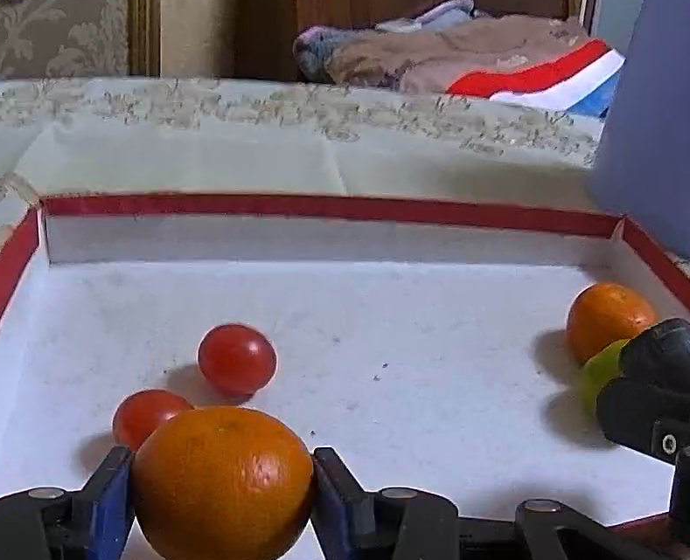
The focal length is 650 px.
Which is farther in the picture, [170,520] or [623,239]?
[623,239]

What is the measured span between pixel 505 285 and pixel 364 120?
258mm

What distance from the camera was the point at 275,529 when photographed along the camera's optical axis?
12.5 cm

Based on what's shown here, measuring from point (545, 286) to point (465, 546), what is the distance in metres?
0.263

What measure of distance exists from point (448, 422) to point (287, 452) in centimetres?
12.5

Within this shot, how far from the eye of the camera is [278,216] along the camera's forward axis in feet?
1.026

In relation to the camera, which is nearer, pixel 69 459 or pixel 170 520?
pixel 170 520

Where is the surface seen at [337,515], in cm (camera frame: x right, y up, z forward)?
(0.0, -4.2, 11.3)

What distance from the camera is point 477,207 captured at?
339mm

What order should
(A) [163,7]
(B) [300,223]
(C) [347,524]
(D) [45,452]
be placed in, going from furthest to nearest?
(A) [163,7] > (B) [300,223] > (D) [45,452] > (C) [347,524]

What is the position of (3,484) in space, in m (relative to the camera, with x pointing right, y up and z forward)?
(-0.109, -0.067, 0.184)

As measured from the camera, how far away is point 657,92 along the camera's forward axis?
0.409 metres

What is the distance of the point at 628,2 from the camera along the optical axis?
10.653 ft

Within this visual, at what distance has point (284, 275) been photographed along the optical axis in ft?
1.026

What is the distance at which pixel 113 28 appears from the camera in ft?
3.106

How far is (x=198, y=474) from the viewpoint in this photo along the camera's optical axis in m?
0.124

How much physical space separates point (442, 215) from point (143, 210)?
0.489ft

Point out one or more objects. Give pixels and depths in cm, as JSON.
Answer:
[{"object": "tomatoes", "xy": [238, 360], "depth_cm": 23.2}, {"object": "orange", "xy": [225, 489], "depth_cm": 12.3}]
